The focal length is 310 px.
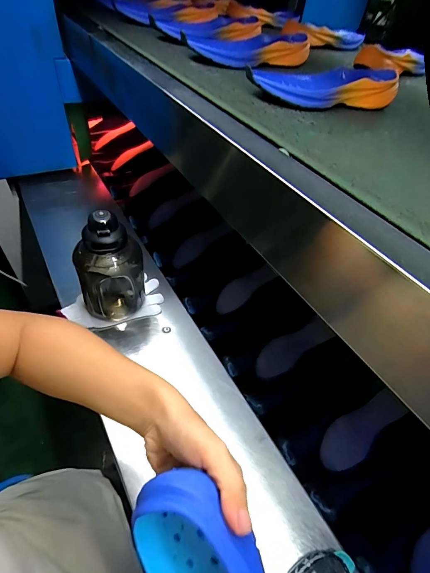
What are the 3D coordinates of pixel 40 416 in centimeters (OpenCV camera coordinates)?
(-63.9, 47.8, 113.5)

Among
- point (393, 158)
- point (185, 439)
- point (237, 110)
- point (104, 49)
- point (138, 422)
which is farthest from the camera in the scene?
point (104, 49)

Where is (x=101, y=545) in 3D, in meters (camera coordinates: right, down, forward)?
(-0.138, 0.313, 0.375)

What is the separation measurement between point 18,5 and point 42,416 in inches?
46.24

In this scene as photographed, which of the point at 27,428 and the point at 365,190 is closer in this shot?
the point at 365,190

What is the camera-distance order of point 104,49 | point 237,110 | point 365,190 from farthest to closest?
point 104,49 → point 237,110 → point 365,190

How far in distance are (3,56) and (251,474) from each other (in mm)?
910

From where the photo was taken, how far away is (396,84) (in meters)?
0.49

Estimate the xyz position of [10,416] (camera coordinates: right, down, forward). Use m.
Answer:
(-0.729, 0.464, 1.105)

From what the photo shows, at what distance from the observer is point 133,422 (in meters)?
0.27

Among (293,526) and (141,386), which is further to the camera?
(293,526)

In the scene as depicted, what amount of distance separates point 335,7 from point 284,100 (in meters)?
0.98

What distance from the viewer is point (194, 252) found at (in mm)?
825

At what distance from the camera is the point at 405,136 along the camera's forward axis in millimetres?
436

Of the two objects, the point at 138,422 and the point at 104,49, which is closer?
the point at 138,422

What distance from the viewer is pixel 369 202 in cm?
29.5

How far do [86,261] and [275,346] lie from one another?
0.41 m

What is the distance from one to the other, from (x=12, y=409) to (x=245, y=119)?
1232 millimetres

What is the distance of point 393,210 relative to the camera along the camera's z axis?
0.29m

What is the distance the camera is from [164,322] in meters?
0.66

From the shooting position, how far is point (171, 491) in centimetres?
20.3

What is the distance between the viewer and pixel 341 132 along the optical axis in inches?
16.26

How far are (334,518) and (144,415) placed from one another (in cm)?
42.6
